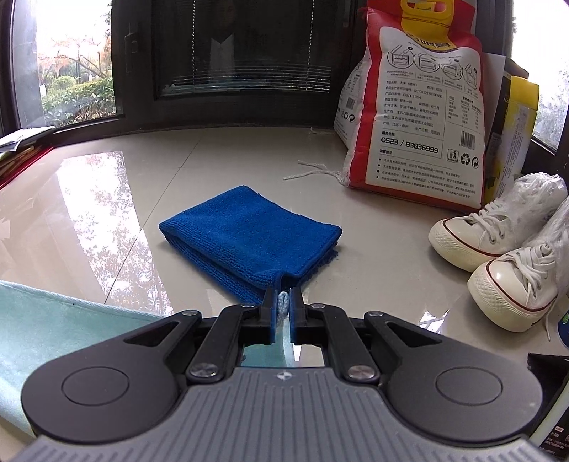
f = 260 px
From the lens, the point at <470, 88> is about 27 cm away.
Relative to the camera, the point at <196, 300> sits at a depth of 22 cm.
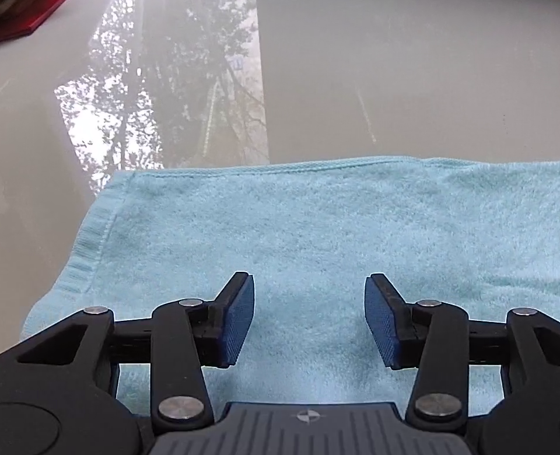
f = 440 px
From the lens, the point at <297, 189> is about 22 cm away.
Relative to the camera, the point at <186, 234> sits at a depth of 20 cm.
